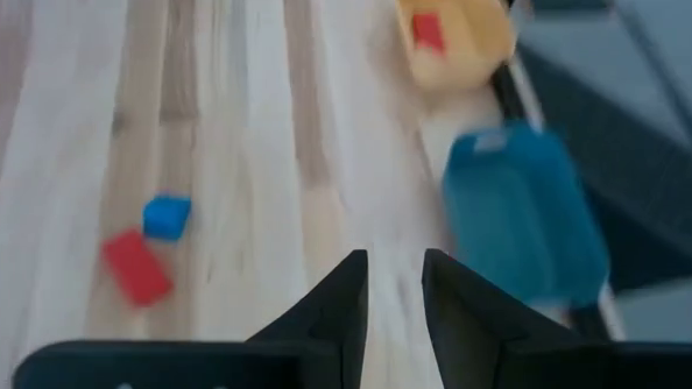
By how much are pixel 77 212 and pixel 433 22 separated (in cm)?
41.9

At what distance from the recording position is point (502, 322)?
0.207 feet

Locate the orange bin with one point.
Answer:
(485, 51)

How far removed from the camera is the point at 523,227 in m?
0.355

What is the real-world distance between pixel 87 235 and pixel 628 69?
2.116m

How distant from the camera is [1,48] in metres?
0.411

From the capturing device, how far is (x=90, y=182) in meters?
0.353

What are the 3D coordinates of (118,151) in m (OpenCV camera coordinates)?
(-0.216, -0.040, 0.368)

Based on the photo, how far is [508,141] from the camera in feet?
1.135

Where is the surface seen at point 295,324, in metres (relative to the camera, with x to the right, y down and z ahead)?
(-0.009, 0.022, 0.064)

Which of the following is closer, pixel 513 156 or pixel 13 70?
pixel 513 156

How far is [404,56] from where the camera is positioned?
1.459 ft

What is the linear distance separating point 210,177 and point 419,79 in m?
0.241

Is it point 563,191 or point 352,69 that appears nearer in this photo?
point 563,191

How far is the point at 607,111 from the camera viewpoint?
30.59 inches

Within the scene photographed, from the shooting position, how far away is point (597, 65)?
5.481 ft

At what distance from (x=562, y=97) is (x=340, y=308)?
0.880 metres

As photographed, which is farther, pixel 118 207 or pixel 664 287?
pixel 664 287
